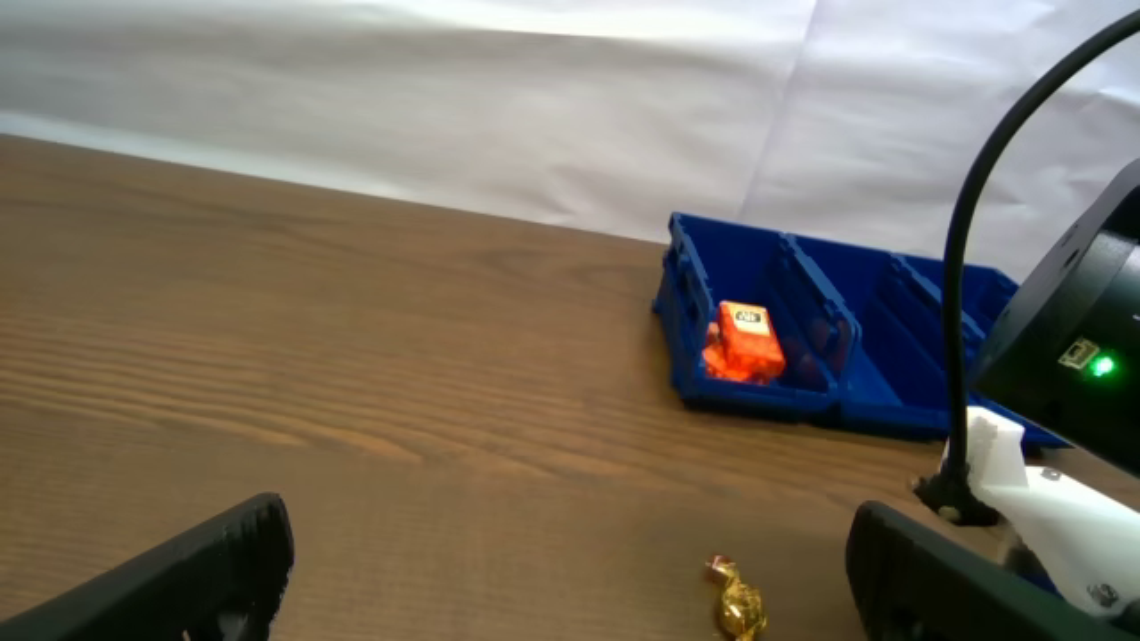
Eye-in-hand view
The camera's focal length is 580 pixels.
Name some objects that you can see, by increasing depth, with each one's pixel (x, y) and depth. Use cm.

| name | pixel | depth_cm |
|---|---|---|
| gold wrapped candy | [741, 615] | 25.8 |
| blue plastic bin | [859, 328] | 36.7 |

